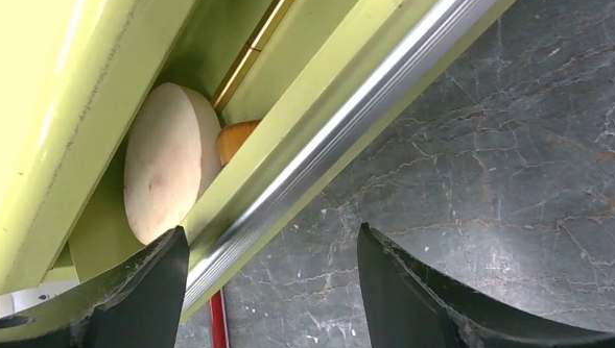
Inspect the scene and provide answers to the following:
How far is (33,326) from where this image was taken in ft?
0.22

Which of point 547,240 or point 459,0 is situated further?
point 547,240

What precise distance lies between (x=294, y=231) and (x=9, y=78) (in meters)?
0.20

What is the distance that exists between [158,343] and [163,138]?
145mm

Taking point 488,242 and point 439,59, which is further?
point 488,242

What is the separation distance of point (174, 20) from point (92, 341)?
0.11 meters

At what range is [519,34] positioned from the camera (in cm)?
22.0

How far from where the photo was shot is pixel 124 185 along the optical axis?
0.871 feet

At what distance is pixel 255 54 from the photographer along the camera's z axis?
0.704 feet

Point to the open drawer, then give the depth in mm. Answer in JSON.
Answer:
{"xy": [379, 107], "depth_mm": 124}

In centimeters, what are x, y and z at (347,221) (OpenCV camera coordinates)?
(2.4, 2.9, 28.0)

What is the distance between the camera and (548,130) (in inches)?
8.28

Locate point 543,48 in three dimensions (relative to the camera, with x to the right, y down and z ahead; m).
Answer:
(0.107, -0.057, 0.213)

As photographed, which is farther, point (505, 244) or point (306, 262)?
point (306, 262)

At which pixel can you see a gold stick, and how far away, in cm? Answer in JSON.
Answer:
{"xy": [259, 34], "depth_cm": 20.9}

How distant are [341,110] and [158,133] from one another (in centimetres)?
14.7

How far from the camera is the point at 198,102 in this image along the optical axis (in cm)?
22.3

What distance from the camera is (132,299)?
0.09 metres

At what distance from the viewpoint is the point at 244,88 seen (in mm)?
221
